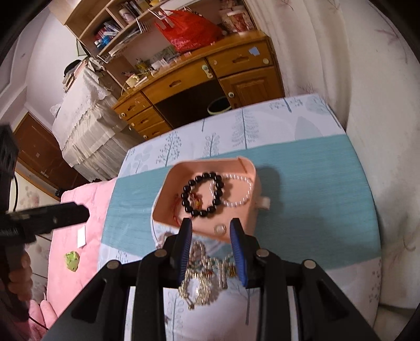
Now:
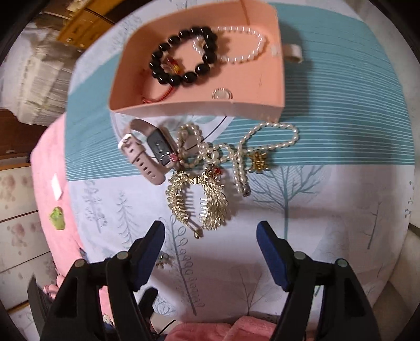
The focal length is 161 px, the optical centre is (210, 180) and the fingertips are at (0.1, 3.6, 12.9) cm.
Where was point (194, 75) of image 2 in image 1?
[206, 212]
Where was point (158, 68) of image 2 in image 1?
[186, 199]
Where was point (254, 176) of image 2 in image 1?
[231, 279]
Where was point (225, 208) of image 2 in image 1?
[209, 294]
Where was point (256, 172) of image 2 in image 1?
[232, 277]
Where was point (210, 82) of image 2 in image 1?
[215, 217]
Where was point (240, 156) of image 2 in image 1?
[223, 267]
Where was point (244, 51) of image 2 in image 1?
[238, 197]
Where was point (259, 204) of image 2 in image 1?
[232, 295]
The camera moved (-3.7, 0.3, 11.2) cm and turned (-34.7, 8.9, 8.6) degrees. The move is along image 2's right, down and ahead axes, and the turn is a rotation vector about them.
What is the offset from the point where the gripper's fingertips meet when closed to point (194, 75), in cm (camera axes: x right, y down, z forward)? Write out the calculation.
In image 1: (206, 212)
Lens distortion: too large to triangulate
Depth ≈ 13.8 cm
Right of the camera ≈ -1.7 cm
Down from the camera ≈ -10.7 cm
Offset = (right, down, depth) - fingertips = (-1.7, -10.7, 13.8) - (0.1, 3.6, 12.9) = (-1.8, -14.3, 0.9) cm
Between the fingers? no
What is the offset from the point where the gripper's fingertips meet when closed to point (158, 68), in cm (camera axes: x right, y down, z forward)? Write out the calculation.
In image 1: (186, 199)
Lens distortion: too large to triangulate
Depth ≈ 14.5 cm
Right of the camera ≈ -6.0 cm
Down from the camera ≈ -13.0 cm
Offset = (right, down, depth) - fingertips = (-6.0, -13.0, 14.5) - (0.1, 3.6, 12.9) = (-6.1, -16.6, 1.6) cm
Between the fingers? no
